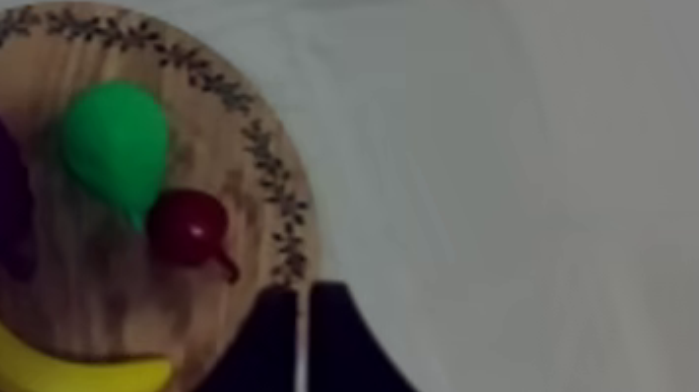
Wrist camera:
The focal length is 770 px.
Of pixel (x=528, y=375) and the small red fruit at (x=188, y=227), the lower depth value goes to the small red fruit at (x=188, y=227).
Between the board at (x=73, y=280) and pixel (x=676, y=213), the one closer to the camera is the board at (x=73, y=280).
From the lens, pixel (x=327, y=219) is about 530 millimeters away.
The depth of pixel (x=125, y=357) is 439 millimeters.
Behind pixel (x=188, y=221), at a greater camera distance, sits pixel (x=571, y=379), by 155 millimeters.
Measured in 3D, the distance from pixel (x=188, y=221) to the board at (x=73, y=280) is 80 millimeters.
